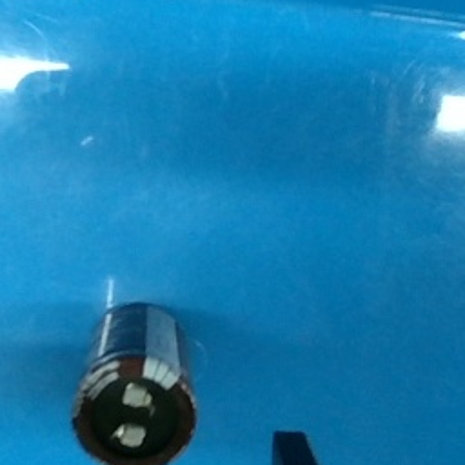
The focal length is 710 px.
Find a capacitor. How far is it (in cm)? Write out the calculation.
Pixel: (133, 416)
Edges: (79, 387), (189, 387)
Size in the image = 189 − 79 = 110 px
Real size ≈ 2.7 cm
Distance = focal length × real size / size in the image = 710 × 2.7 / 110 = 17.4 cm
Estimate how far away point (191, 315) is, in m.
0.22
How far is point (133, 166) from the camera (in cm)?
20.8
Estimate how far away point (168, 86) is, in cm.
20.4
